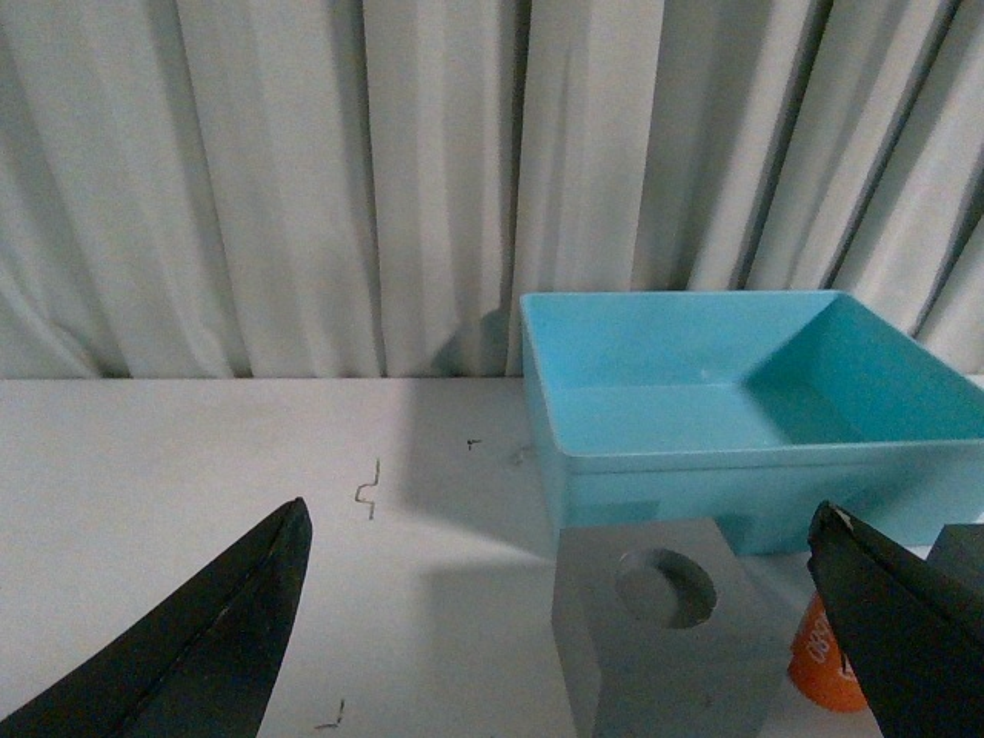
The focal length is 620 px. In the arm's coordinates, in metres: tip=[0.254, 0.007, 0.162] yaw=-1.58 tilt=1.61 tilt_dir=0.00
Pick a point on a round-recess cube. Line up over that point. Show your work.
Round-recess cube: pixel (654, 648)
Spot straight below the gripper: below the image
Gap right in the image: about 0.072 m
Gap up in the image: about 0.110 m
Image right, in the arm's axes = (cos(yaw), sin(yaw)) = (cos(-1.58), sin(-1.58)) = (-0.009, -1.000)
Image up, in the arm's axes = (-sin(yaw), cos(yaw)) = (1.000, -0.009)
Move = gap right * image right + gap up * image up = 0.072 * (-0.009, -1.000) + 0.110 * (1.000, -0.009) = (0.109, -0.073) m
Target = tip + move = (0.254, 0.007) + (0.109, -0.073) = (0.363, -0.066) m
Length of the move = sqrt(0.109^2 + (-0.073)^2) = 0.131 m
Already lined up (within 0.02 m)? 0.131 >= 0.02, so no
